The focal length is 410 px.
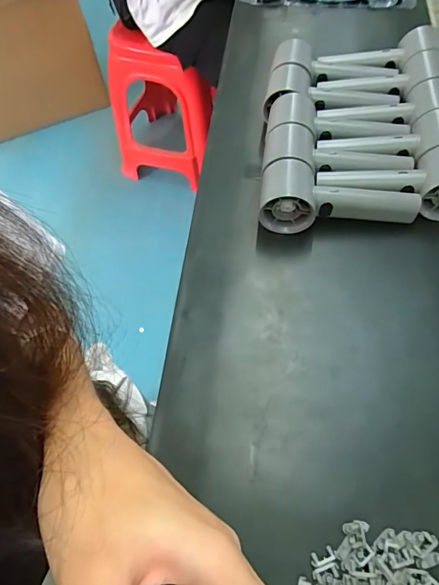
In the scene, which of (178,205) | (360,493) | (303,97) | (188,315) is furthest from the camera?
(178,205)

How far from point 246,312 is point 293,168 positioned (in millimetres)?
159

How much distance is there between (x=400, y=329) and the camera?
379 millimetres

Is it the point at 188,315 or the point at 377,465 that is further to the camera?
the point at 188,315

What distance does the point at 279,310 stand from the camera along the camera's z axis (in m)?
0.390

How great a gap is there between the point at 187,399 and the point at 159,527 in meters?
0.215

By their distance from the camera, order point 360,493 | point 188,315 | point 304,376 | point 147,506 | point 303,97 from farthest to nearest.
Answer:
1. point 303,97
2. point 188,315
3. point 304,376
4. point 360,493
5. point 147,506

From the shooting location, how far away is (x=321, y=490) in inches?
12.21

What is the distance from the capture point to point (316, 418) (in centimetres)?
34.1

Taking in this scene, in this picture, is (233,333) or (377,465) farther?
(233,333)

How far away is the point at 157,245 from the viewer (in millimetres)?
1566

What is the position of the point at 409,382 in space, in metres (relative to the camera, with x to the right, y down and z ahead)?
(0.164, 0.078, 0.353)

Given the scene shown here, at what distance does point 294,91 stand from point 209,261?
0.224m

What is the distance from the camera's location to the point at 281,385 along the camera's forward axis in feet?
1.170

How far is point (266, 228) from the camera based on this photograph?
1.431 ft

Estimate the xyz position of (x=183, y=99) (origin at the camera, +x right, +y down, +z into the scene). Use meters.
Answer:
(-0.106, -0.571, 1.202)

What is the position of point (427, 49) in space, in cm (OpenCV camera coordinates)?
(24.5, -28.4, 48.1)

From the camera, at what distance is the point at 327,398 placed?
0.349 m

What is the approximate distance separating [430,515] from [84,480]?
10.47 inches

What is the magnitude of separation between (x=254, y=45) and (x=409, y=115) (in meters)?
0.302

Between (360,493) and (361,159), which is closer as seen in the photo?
(360,493)

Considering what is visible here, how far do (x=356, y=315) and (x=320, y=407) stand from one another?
9.7cm

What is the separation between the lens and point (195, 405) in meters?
0.354
